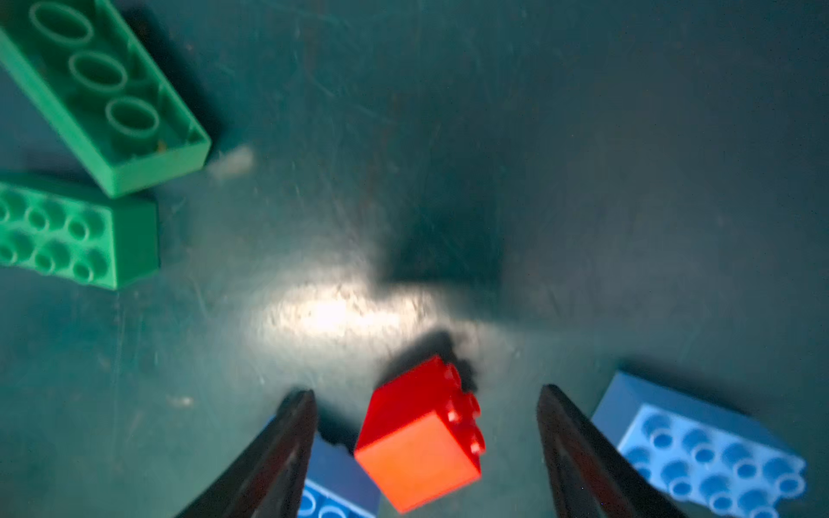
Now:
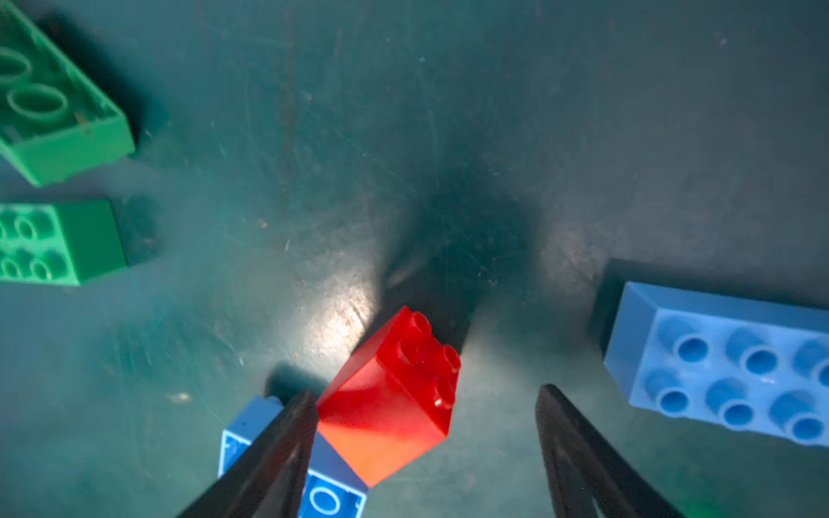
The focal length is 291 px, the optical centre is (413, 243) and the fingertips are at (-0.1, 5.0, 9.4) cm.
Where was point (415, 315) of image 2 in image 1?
[447, 370]
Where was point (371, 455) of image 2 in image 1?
[407, 485]
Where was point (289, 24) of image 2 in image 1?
[395, 107]
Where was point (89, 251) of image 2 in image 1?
[131, 255]
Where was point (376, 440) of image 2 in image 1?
[413, 473]
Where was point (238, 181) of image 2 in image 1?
[304, 220]
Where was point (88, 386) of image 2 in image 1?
[75, 375]
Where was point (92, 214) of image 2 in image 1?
[140, 217]
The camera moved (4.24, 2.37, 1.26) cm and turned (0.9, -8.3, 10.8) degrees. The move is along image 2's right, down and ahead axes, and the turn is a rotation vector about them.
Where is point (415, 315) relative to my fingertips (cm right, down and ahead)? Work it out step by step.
Match in image 1: (447, 370)
Lens distortion: small
With the camera's turn undone = (447, 370) rotated by (-0.9, 8.3, -10.8) degrees = (516, 367)
Parallax in x = 516 - 415 = 101 px
Pixels from centre = 516 - 413 = 103 px
Depth = (focal length * move right - pixels from centre * move ahead) / parallax = (291 * 4.24 - 103 * 1.26) / 101 = (1233.84 - 129.78) / 101 = 1104.06 / 101 = 10.9 cm
Right of the camera ≈ 0.1 cm
Down from the camera ≈ 2.5 cm
Offset = (right, down, depth) - fingertips = (0.1, 2.5, 10.9) - (-0.1, 5.0, 9.4) = (0.2, -2.5, 1.5) cm
Between the fingers? no
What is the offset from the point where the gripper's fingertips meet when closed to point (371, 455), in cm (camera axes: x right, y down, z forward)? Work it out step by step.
Match in image 1: (407, 485)
Lens distortion: small
With the camera's turn undone = (407, 485) rotated by (-0.9, 8.3, -10.8) degrees = (497, 490)
Parallax in x = 497 - 371 = 126 px
Pixels from centre = 497 - 413 = 84 px
Depth = (focal length * move right - pixels from centre * move ahead) / parallax = (291 * 4.24 - 84 * 1.26) / 126 = (1233.84 - 105.84) / 126 = 1128 / 126 = 9.0 cm
Right of the camera ≈ -1.3 cm
Down from the camera ≈ 6.2 cm
Offset = (right, down, depth) - fingertips = (-1.3, 6.2, 9.0) - (-0.1, 5.0, 9.4) = (-1.2, 1.2, -0.4) cm
Between the fingers? yes
